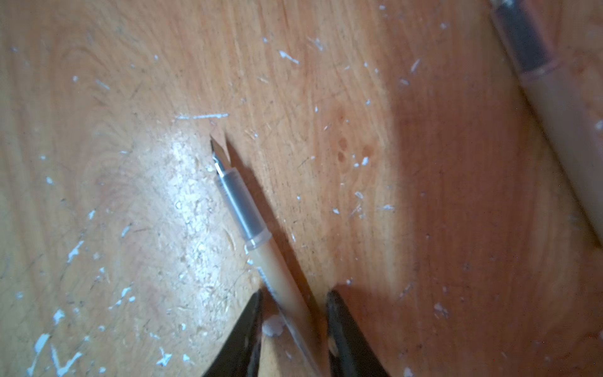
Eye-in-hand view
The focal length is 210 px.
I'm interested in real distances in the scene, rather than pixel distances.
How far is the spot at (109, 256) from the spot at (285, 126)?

0.099 m

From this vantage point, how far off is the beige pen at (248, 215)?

0.088 m

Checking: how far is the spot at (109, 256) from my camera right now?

0.098 m

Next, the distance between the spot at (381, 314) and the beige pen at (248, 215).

0.074 m

